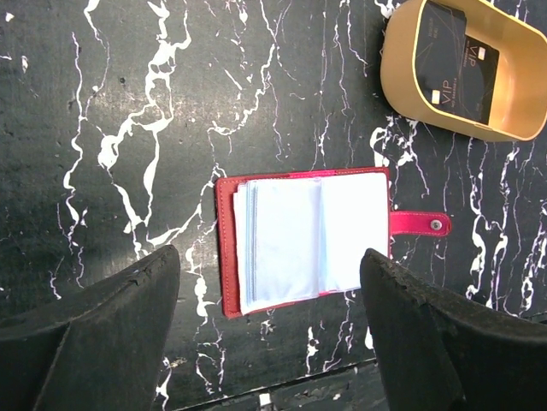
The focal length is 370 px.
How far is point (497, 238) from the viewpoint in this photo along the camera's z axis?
1.367ft

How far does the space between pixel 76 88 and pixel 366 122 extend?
0.219m

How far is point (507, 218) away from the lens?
1.384 feet

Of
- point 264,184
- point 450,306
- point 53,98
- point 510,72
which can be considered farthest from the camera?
point 510,72

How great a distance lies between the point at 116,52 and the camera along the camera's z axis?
225mm

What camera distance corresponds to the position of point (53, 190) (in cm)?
21.8

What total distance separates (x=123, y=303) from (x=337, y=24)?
27.6 cm

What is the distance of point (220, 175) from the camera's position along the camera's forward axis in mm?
263

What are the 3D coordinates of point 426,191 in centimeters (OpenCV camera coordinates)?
(14.9, -1.4, 35.7)

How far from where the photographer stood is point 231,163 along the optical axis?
0.266 metres

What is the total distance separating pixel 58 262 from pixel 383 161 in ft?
0.861

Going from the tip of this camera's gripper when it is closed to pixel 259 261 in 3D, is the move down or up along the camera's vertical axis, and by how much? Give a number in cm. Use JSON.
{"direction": "down", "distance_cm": 2.2}

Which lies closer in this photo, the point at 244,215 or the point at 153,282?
the point at 153,282

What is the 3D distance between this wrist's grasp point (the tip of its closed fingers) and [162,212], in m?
0.123

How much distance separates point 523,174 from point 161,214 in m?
0.410

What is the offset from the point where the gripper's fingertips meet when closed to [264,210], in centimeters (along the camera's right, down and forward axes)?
(-0.4, -1.6, 11.7)

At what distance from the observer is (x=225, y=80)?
25.7 cm

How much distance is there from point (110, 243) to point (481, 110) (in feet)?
1.186

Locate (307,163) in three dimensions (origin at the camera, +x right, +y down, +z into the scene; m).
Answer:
(0.027, -0.033, 0.294)

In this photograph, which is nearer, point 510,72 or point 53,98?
point 53,98

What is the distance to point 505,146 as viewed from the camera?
0.405 metres

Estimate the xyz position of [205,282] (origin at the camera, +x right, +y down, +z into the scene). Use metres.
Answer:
(-0.049, 0.055, 0.266)

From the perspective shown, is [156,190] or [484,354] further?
[156,190]

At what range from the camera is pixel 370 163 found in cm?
32.2

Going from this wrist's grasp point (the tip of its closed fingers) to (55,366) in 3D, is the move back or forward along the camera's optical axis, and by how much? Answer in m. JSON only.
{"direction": "back", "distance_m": 0.085}

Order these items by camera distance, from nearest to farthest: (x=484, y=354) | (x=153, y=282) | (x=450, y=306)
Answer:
(x=484, y=354), (x=450, y=306), (x=153, y=282)

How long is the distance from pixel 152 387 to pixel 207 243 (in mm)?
151
